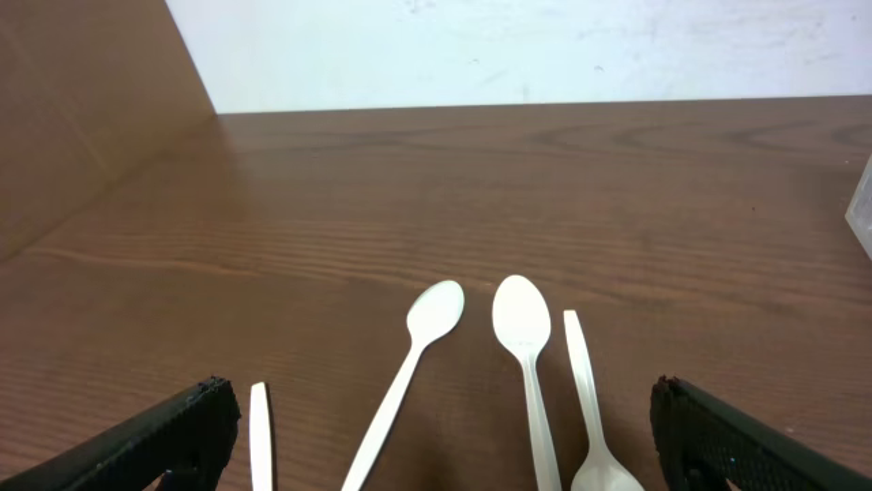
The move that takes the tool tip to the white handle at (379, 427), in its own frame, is 3.4 cm left, 13.6 cm down and 11.4 cm forward.
